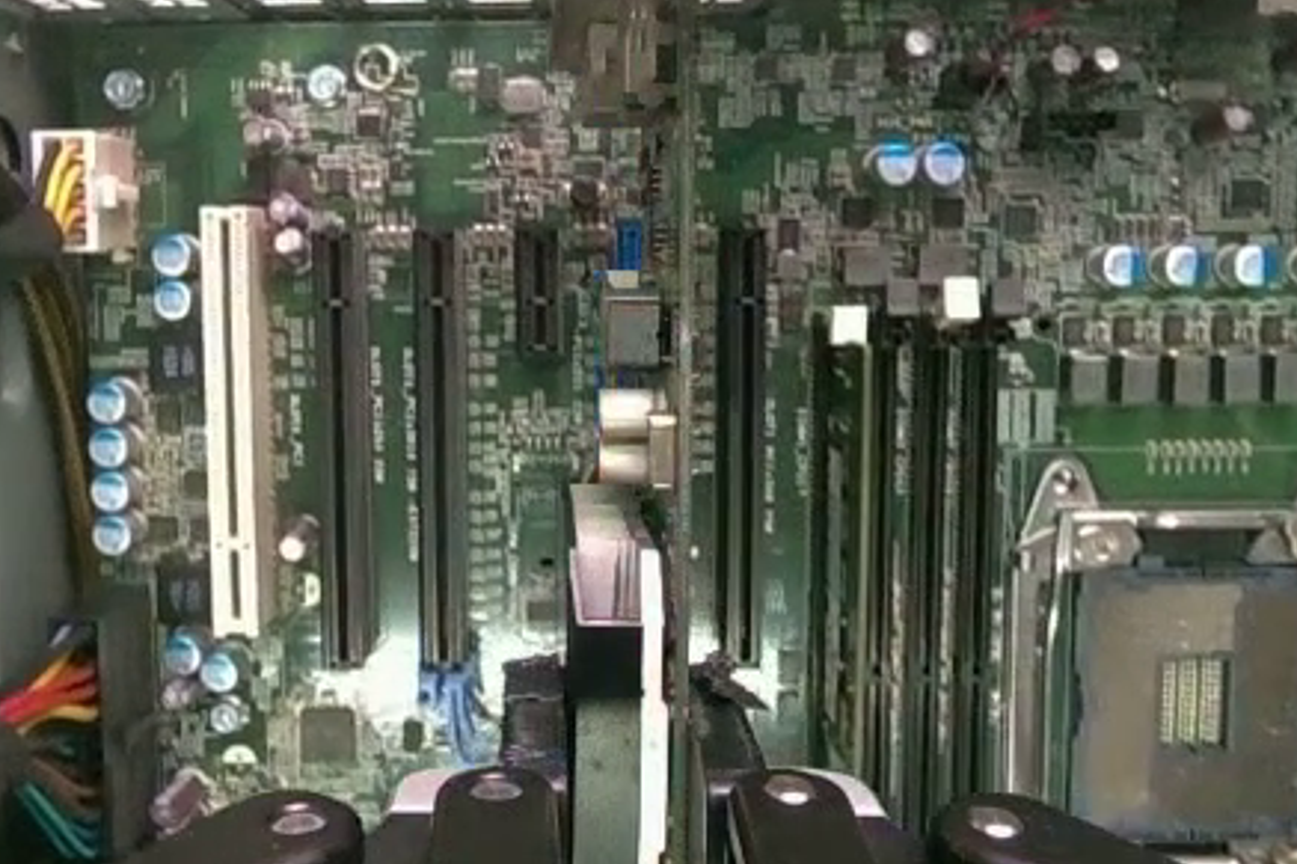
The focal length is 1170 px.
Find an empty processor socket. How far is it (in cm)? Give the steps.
Location: (1194, 678)
Opposite edges: (1205, 840), (1212, 564)
Span in the image = sqrt((1212 - 1205)^2 + (840 - 564)^2) = 276 px
Physical span ≈ 6.0 cm
Distance from the camera = focal length * physical span / span in the image = 1170 * 6.0 / 276 = 25.4 cm
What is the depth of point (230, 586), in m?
0.234
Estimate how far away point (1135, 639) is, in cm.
24.3
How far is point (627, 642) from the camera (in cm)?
12.4
